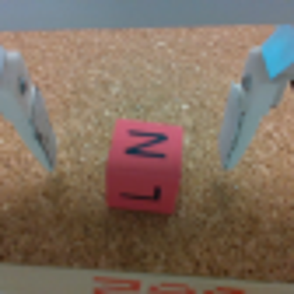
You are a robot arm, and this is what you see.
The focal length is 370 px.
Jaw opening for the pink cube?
3.1 cm.
